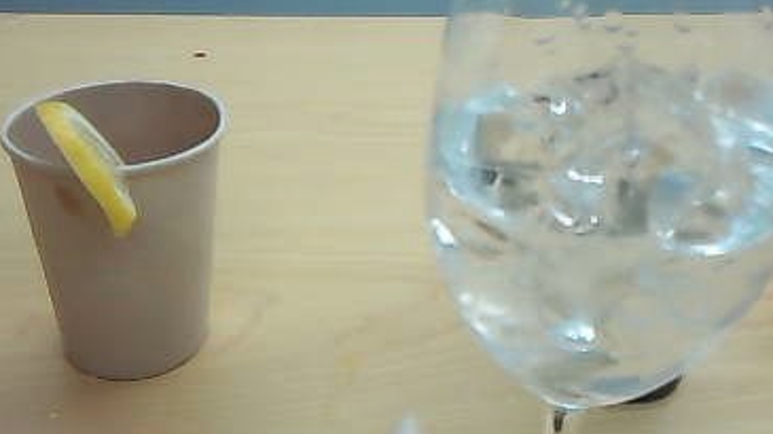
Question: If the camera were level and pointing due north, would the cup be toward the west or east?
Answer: West.

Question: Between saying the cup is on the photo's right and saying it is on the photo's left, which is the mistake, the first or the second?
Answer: The first.

